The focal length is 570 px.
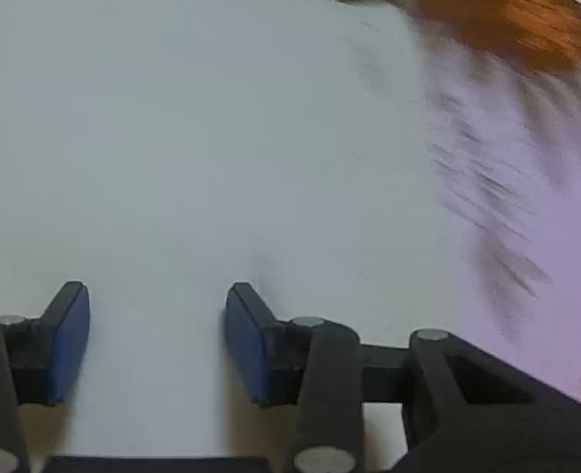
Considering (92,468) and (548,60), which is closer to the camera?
(92,468)

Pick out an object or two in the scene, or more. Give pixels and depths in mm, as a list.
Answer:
- cloth (82, 105): 196 mm

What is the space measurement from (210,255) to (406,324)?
0.061 metres

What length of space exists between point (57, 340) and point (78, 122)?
114 mm

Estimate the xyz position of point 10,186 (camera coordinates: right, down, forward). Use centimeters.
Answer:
(-9.1, -1.5, 17.0)

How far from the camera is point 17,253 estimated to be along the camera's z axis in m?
0.157

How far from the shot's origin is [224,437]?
137 millimetres

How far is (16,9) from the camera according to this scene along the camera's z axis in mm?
229

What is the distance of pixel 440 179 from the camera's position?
20.1 cm

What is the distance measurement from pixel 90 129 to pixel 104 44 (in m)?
0.051

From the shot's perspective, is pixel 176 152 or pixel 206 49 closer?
pixel 176 152

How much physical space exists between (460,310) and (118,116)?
0.440 ft

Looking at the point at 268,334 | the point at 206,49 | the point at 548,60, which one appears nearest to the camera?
the point at 268,334

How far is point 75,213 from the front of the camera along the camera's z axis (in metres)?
0.169

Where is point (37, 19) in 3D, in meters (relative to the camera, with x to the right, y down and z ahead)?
(-0.112, -0.097, 0.226)

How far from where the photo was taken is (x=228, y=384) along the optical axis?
5.73 inches

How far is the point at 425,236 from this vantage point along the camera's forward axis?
0.184 meters

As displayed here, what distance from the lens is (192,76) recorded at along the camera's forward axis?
0.213 metres
